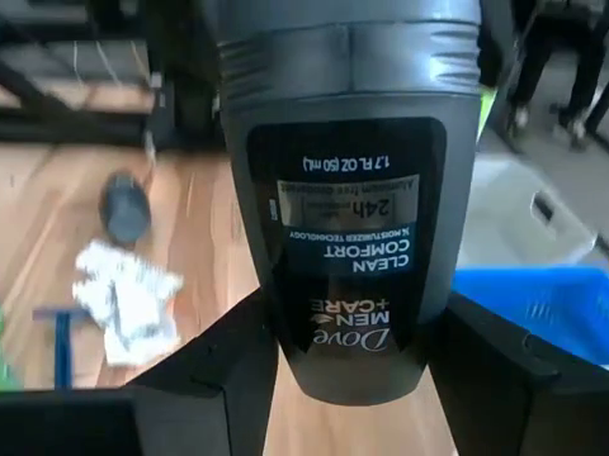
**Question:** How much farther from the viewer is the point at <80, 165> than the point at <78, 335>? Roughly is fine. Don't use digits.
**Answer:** One hundred seventy millimetres

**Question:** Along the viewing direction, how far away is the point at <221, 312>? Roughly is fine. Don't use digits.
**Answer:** Three hundred forty-seven millimetres

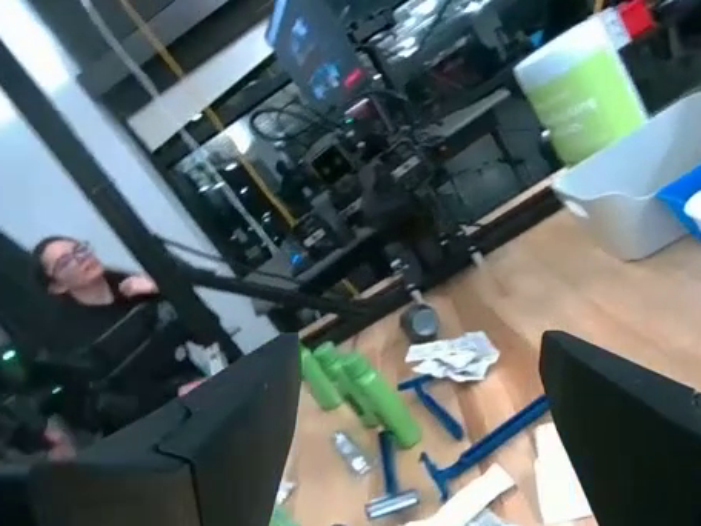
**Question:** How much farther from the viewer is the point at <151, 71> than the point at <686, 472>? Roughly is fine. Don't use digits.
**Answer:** Two thousand eight hundred eighty-two millimetres

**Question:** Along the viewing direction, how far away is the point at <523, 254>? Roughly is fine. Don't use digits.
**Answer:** Six hundred sixty millimetres

